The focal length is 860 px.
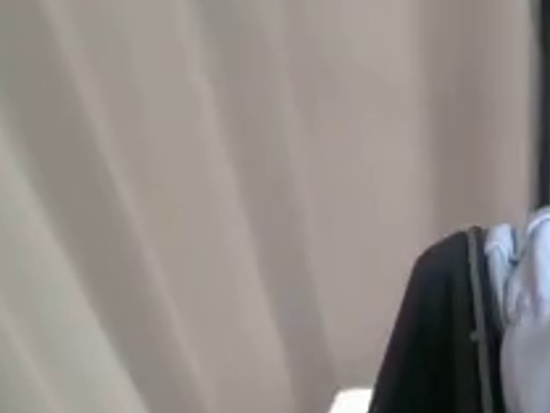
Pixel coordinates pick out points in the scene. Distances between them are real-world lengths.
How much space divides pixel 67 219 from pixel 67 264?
4.8cm

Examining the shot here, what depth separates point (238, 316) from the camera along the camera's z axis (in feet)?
3.30

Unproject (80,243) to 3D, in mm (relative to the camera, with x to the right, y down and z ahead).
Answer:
(-186, 38, 883)

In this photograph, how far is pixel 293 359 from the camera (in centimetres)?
107.9

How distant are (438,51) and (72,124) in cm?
37.7

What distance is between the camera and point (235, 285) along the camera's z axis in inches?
38.63

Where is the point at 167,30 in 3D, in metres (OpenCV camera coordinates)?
(-0.092, -0.154, 0.810)

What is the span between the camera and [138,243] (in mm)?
921

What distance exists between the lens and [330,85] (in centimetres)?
90.8

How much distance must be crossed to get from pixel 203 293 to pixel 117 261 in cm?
10.8

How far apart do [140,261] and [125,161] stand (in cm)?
11.8

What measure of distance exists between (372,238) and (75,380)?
1.210 ft

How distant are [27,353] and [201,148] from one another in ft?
0.95

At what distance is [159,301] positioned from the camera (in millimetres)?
968

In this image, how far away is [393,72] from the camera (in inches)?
36.12

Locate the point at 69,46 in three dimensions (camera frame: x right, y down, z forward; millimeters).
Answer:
(-172, -135, 801)

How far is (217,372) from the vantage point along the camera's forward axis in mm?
1051

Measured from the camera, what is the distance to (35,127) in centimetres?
81.2
